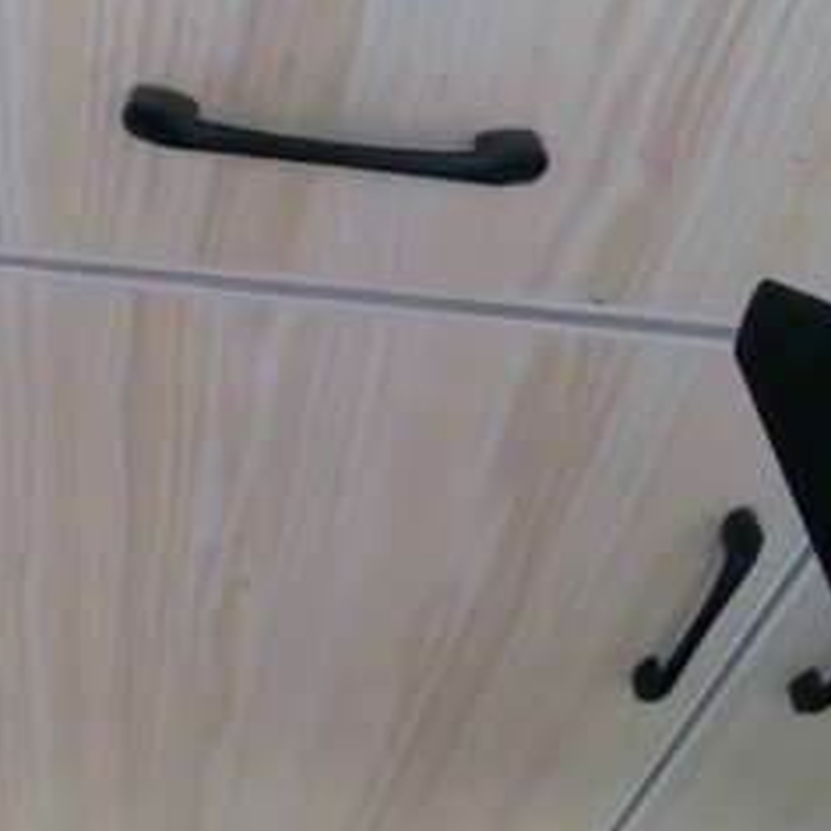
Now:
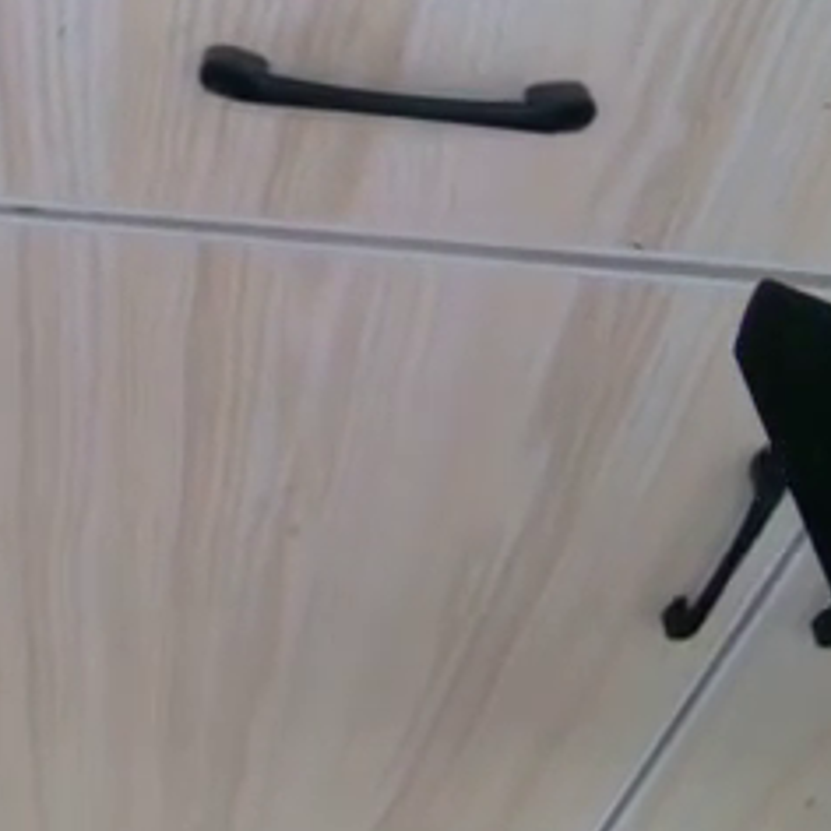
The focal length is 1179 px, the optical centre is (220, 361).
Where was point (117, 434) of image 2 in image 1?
[57, 482]
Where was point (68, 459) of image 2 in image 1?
[7, 506]
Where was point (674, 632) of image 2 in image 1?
[644, 693]
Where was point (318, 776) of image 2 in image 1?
[279, 825]
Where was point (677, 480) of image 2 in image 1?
[646, 540]
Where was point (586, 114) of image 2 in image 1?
[538, 165]
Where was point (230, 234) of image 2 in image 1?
[166, 281]
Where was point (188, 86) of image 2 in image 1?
[113, 129]
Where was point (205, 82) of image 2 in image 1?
[131, 125]
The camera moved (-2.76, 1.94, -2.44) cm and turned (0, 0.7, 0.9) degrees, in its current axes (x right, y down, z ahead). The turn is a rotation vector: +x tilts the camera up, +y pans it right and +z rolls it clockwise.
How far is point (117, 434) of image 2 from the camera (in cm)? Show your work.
In image 1: (57, 482)
Lens distortion: small
With the camera's turn undone = (57, 482) rotated by (0, -0.7, -0.9) degrees = (44, 485)
Parallax in x = 44 - 117 = -73 px
Pixels from centre = 44 - 220 = -176 px
Depth = (focal length · move right - pixels from centre · move ahead) / parallax = (1179 · (-2.76) - (-176) · (-2.44)) / (-73) = (-3254.04 - 429.44) / (-73) = -3683.48 / (-73) = 50.5 cm
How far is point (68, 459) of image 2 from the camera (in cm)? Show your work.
In image 1: (7, 506)
Lens distortion: small
With the camera's turn undone = (7, 506) rotated by (0, -0.7, -0.9) degrees = (-6, 510)
Parallax in x = -6 - 68 = -74 px
Pixels from centre = -6 - 220 = -226 px
Depth = (focal length · move right - pixels from centre · move ahead) / parallax = (1179 · (-2.76) - (-226) · (-2.44)) / (-74) = (-3254.04 - 551.44) / (-74) = -3805.48 / (-74) = 51.4 cm
